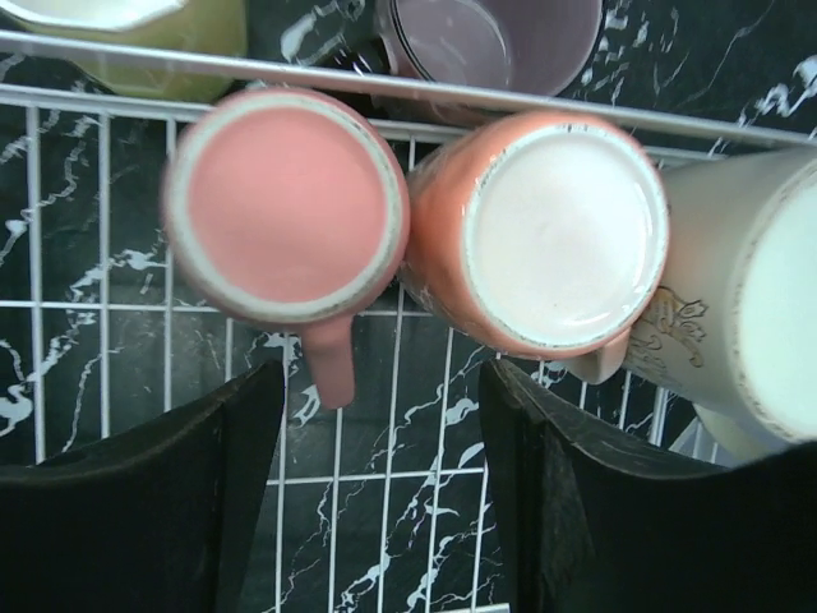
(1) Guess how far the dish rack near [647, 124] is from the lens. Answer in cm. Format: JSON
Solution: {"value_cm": 19}
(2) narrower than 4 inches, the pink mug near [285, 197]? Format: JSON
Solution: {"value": true}
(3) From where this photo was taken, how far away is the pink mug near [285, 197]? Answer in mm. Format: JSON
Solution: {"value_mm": 125}
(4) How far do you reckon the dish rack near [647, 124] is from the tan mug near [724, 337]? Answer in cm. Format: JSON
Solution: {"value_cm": 9}
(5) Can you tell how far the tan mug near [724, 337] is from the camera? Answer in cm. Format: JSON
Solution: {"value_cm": 16}
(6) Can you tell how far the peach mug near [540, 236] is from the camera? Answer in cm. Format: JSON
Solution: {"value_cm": 15}
